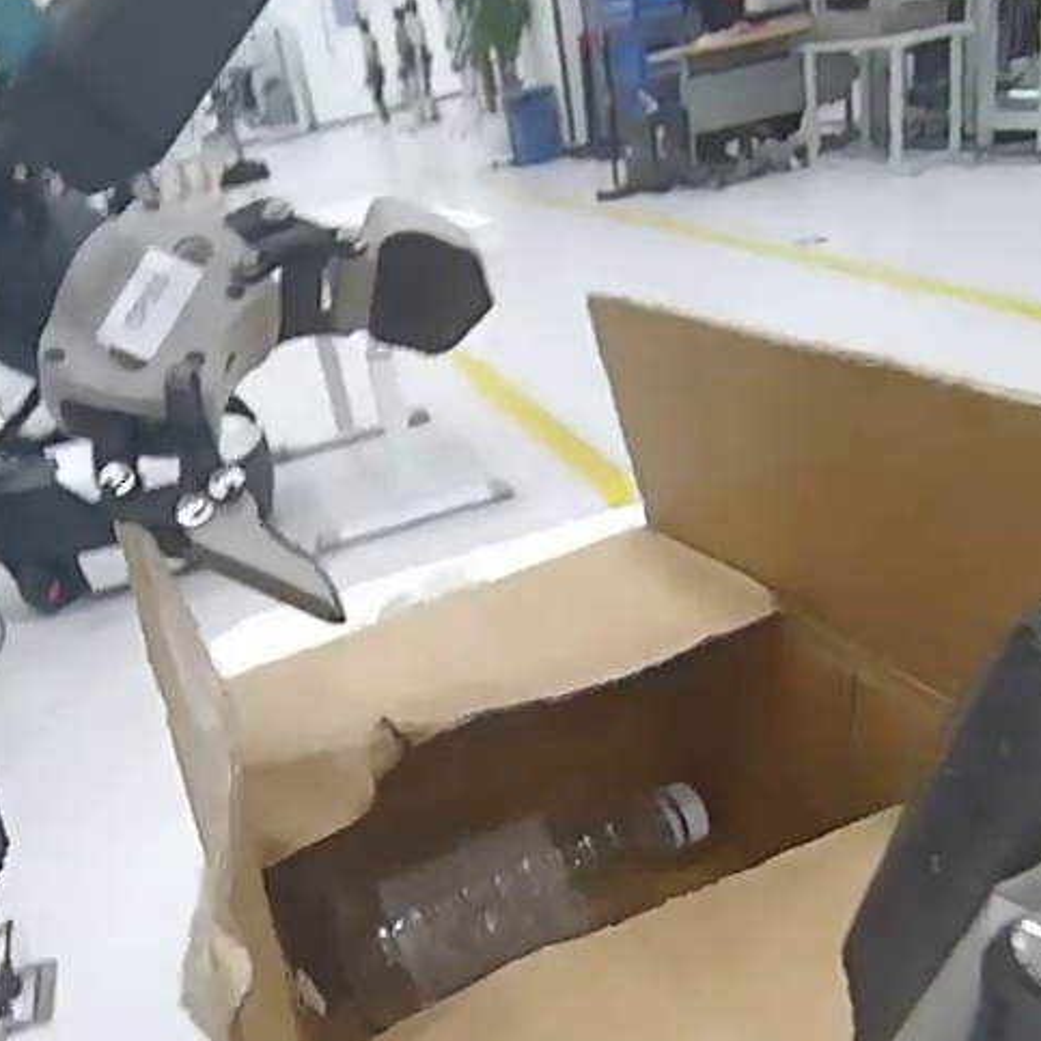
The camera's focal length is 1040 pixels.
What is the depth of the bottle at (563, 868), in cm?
47.7
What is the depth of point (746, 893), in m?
0.325
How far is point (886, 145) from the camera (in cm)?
505.8
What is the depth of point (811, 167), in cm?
512.5
